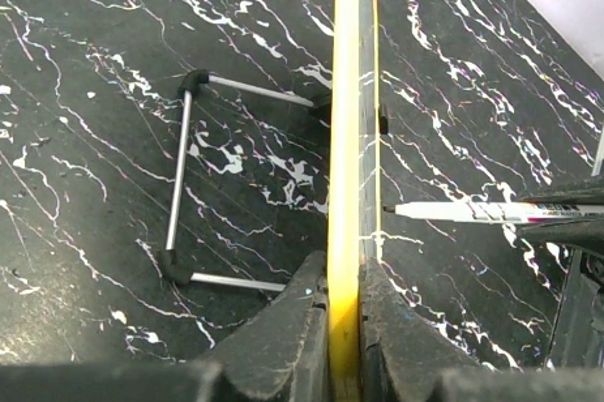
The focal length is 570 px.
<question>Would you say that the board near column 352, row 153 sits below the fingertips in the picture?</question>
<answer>No.</answer>
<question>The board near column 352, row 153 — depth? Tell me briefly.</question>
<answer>Somewhere near 13.0 cm.</answer>
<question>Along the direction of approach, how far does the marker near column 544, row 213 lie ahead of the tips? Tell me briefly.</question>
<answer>Around 8.8 cm forward.</answer>
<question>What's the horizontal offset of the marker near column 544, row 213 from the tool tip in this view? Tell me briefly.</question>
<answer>About 9.6 cm right.</answer>
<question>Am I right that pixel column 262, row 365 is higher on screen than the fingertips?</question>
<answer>No.</answer>
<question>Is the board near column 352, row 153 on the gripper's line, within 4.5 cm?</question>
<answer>Yes</answer>
